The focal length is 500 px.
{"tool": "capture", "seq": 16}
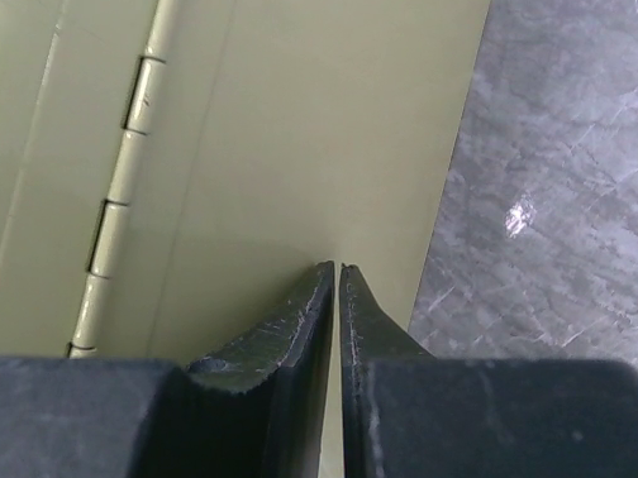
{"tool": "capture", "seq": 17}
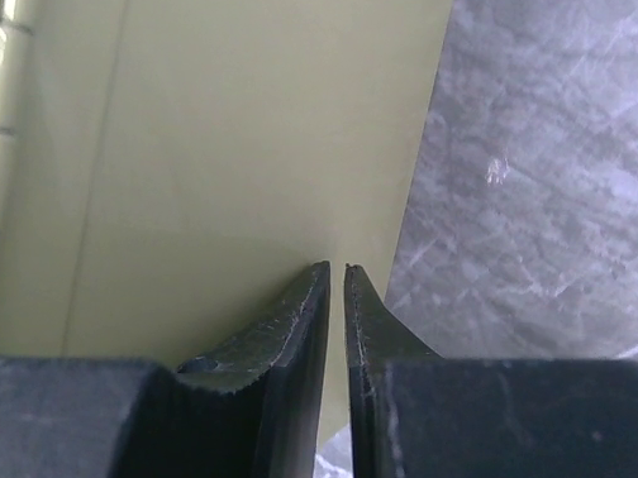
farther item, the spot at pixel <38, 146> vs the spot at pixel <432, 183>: the spot at pixel <432, 183>
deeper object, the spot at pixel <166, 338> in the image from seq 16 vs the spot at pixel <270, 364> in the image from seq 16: the spot at pixel <166, 338> in the image from seq 16
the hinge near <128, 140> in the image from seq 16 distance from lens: 0.086 m
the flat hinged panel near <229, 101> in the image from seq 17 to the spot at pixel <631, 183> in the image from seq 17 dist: 0.154 m
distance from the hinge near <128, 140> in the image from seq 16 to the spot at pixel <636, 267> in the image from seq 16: 0.193 m
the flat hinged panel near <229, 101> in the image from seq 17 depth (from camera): 0.102 m
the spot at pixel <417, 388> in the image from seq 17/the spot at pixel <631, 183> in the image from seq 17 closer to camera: the spot at pixel <417, 388> in the image from seq 17
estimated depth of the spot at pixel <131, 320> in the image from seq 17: 0.093 m
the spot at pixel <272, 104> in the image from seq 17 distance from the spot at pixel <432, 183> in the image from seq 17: 0.113 m
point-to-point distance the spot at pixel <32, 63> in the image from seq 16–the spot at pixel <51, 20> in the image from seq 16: 0.007 m
